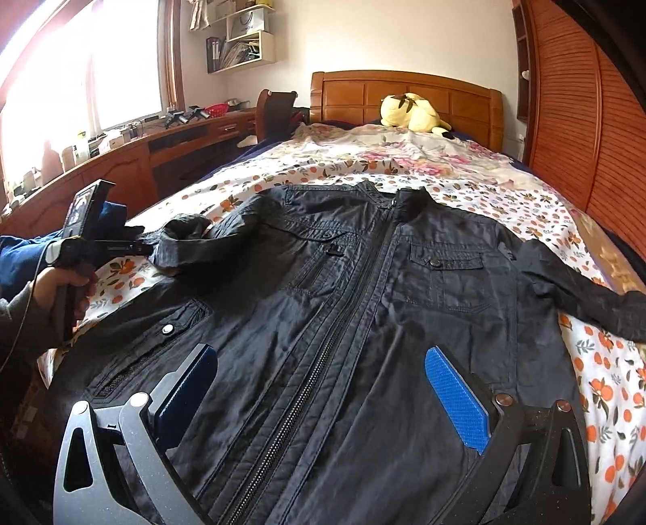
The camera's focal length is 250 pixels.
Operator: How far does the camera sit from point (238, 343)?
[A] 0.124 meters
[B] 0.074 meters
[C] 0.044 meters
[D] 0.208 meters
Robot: D
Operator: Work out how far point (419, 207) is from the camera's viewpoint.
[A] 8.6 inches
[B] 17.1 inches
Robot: B
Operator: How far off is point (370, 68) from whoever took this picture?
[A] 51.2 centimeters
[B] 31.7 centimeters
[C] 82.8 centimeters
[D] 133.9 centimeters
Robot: D
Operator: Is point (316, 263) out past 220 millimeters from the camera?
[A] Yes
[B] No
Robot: A
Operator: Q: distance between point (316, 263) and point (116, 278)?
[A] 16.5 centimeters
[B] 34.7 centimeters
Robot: B
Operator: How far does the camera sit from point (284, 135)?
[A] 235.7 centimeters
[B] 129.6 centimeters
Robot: B
